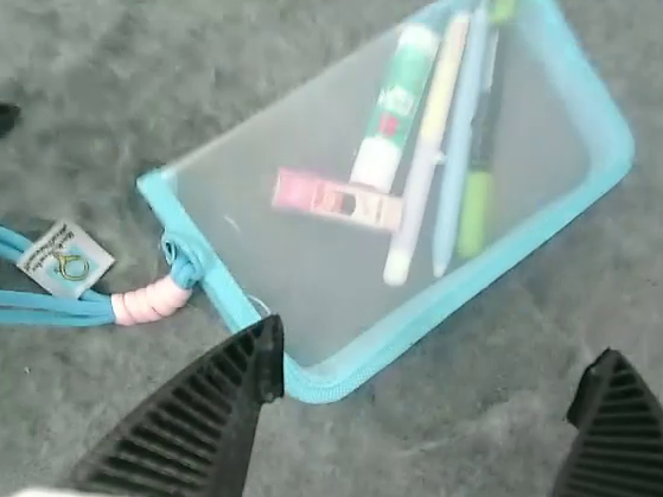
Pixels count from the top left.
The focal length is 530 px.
the stationery near (395, 108) range from camera:
10 in
distance point (632, 244) to the pouch near (295, 287):
7 in
depth reading for point (323, 460):
9 in
camera range to the pouch near (295, 287):
10 in
point (196, 139) depth value:
10 in
lens-to-point (346, 195) distance:
10 in
est. distance the stationery near (395, 108) to point (415, 394):
5 in
point (323, 460) / point (658, 325) distance:
7 in
